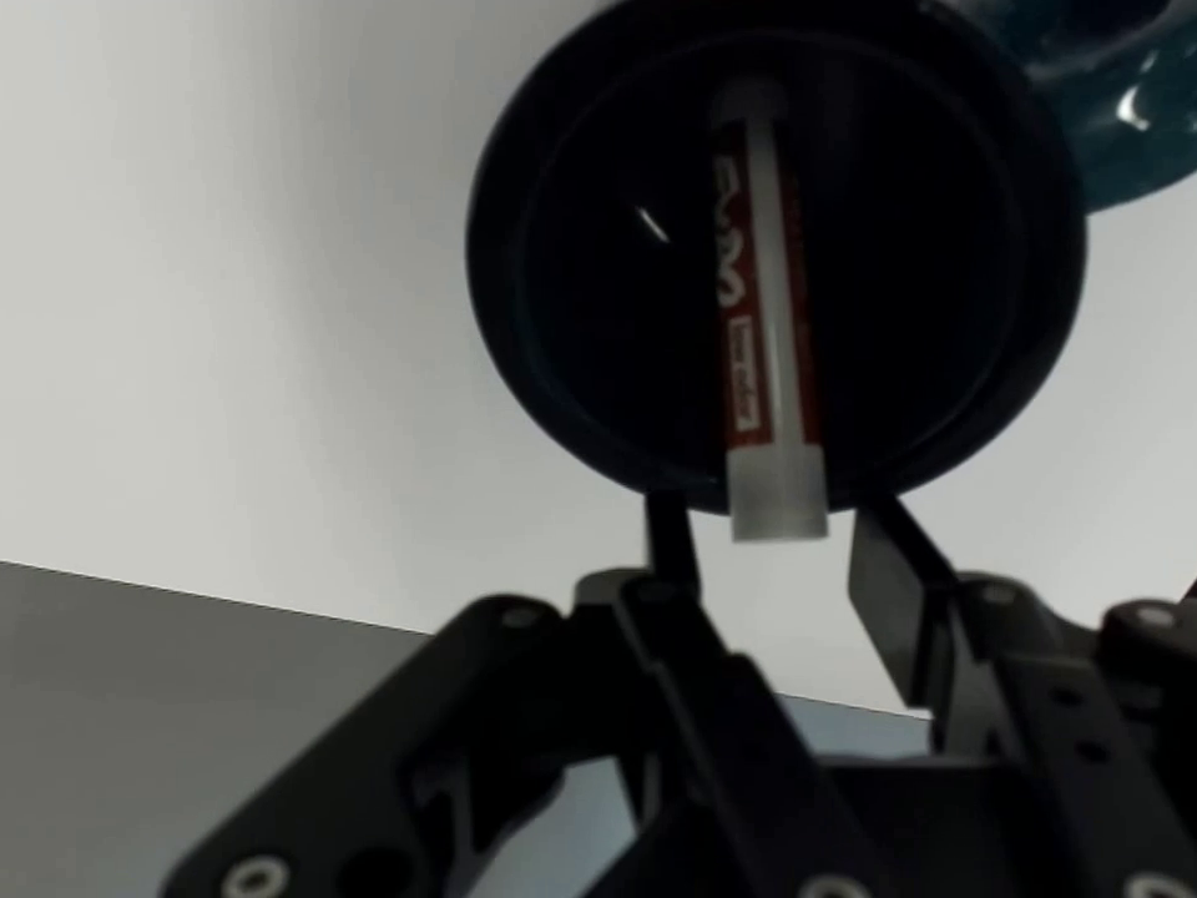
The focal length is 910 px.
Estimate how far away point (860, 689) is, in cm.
35.9
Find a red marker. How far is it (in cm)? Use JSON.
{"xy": [773, 286], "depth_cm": 17.1}
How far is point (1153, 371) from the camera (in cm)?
25.0
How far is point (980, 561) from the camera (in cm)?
30.6
